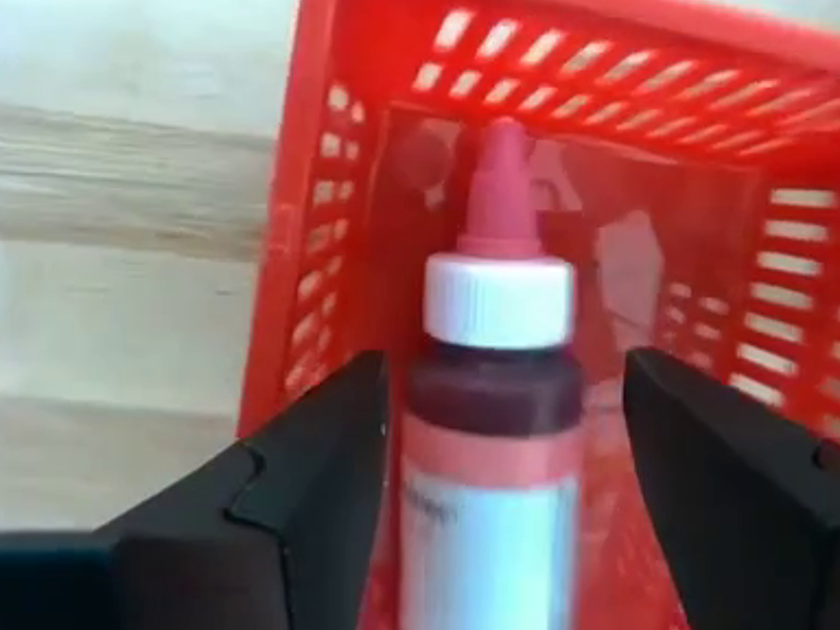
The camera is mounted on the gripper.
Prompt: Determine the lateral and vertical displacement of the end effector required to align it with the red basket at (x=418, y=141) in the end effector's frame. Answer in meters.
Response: You'd move 0.018m to the left and 0.028m up.

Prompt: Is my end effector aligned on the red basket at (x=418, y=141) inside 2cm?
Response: no

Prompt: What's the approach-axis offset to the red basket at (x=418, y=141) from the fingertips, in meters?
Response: The red basket at (x=418, y=141): 0.050m.

